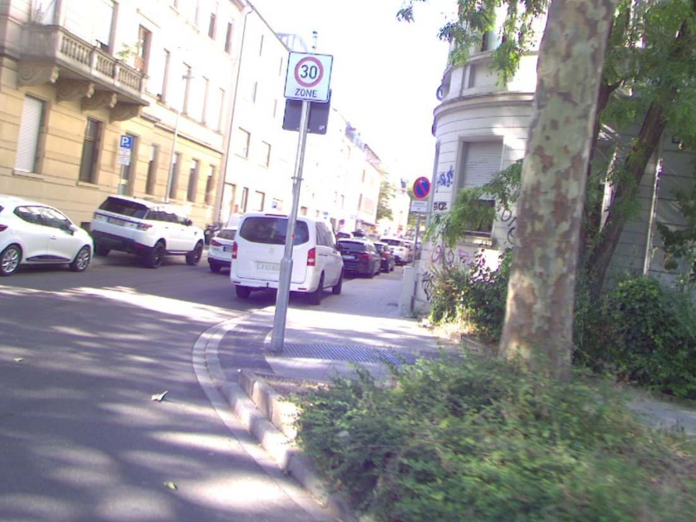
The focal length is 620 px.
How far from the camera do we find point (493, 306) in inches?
357

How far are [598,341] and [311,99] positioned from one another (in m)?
4.77

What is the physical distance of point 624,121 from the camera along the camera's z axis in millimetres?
8228

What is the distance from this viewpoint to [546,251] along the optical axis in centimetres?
411

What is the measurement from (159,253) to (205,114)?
566 inches

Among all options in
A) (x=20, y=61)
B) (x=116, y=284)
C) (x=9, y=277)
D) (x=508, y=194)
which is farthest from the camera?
(x=20, y=61)

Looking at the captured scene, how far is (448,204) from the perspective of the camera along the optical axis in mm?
12809

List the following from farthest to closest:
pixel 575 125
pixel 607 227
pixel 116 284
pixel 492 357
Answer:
1. pixel 116 284
2. pixel 492 357
3. pixel 607 227
4. pixel 575 125

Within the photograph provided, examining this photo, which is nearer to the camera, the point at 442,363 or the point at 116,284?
the point at 442,363

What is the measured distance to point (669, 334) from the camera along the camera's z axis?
7.70 meters

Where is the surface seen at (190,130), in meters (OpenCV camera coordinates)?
(-7.43, -5.91, 28.76)

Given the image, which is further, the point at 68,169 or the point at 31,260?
the point at 68,169

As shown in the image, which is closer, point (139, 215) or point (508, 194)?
point (508, 194)

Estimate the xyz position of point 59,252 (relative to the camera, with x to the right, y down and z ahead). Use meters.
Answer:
(-6.29, -0.17, 13.27)

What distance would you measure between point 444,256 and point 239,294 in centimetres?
476

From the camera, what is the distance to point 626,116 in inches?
323

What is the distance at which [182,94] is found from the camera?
91.6 ft

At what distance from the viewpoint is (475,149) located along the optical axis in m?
12.5

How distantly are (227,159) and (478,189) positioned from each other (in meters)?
23.1

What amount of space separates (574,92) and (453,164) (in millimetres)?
8956

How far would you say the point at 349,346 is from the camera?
356 inches

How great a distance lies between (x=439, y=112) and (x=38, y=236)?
877 cm

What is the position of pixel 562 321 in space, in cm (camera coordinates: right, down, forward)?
(137, 37, 414)
